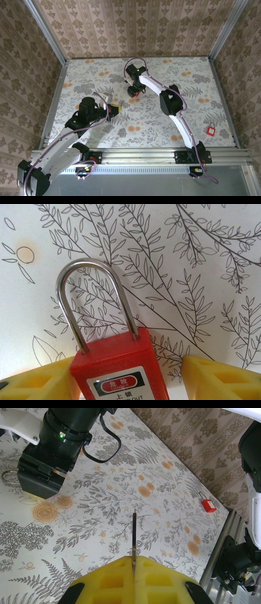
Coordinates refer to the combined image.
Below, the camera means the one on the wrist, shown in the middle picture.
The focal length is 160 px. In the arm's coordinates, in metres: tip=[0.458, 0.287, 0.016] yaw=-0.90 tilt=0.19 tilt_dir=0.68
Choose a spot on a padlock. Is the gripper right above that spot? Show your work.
Padlock: pixel (110, 355)
Where the gripper would land: (133, 362)
Offset right in the image ≈ -0.010 m
Offset up in the image ≈ 0.016 m
Image right, in the arm's axes = (cos(yaw), sin(yaw)) = (cos(-0.90), sin(-0.90)) = (0.622, -0.783)
Image up, in the arm's axes = (-sin(yaw), cos(yaw)) = (0.783, 0.622)
Move = offset right × image right + offset up × image up = -0.010 × (0.622, -0.783) + 0.016 × (0.783, 0.622) = (0.006, 0.018) m
New position = tip + move = (0.458, 0.287) + (0.006, 0.018) = (0.464, 0.305) m
Distance to move = √(0.006² + 0.018²) = 0.019 m
Lined up (within 0.02 m)? 0.019 < 0.02, so yes
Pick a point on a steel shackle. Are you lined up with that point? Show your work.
Steel shackle: pixel (68, 307)
Where the gripper would land: (133, 362)
Offset right in the image ≈ -0.032 m
Offset up in the image ≈ 0.035 m
Image right, in the arm's axes = (cos(yaw), sin(yaw)) = (cos(-0.90), sin(-0.90)) = (0.622, -0.783)
Image up, in the arm's axes = (-sin(yaw), cos(yaw)) = (0.783, 0.622)
Move = offset right × image right + offset up × image up = -0.032 × (0.622, -0.783) + 0.035 × (0.783, 0.622) = (0.008, 0.047) m
New position = tip + move = (0.458, 0.287) + (0.008, 0.047) = (0.466, 0.334) m
Distance to move = √(0.008² + 0.047²) = 0.048 m
Lined up (within 0.02 m)? 0.048 ≥ 0.02, so no
